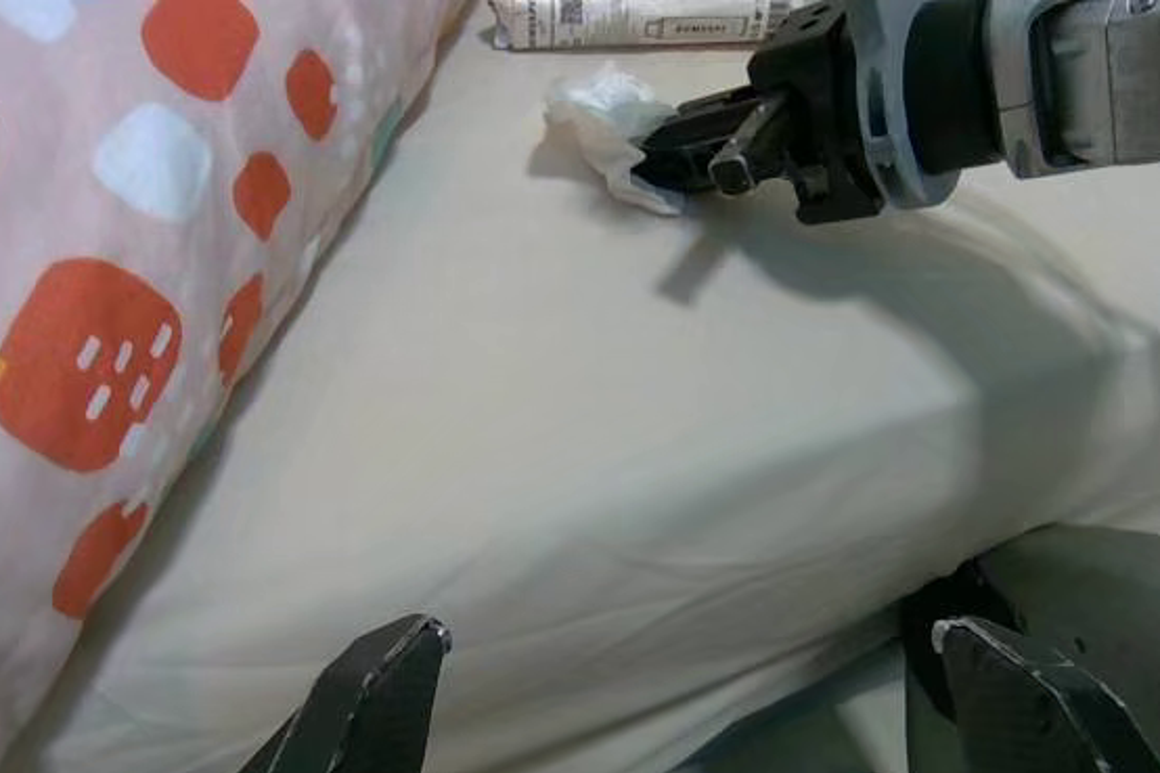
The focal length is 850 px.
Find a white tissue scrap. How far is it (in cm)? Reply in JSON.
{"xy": [610, 109], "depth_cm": 30.6}
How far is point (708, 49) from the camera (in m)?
0.370
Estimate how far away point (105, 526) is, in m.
0.188
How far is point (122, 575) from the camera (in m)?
0.213
